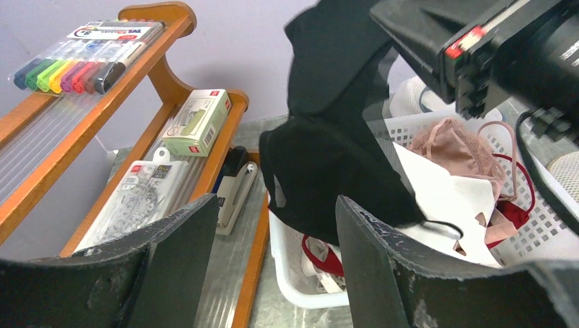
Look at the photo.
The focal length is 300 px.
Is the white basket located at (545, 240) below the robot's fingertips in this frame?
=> Yes.
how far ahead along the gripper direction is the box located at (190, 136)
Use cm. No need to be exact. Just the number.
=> 19
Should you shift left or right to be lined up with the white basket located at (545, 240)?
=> right
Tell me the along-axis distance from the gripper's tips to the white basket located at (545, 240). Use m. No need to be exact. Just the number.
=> 0.07
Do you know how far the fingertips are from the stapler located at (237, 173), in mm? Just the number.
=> 365
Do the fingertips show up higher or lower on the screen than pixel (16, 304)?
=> Higher.
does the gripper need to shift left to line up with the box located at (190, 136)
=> Yes.
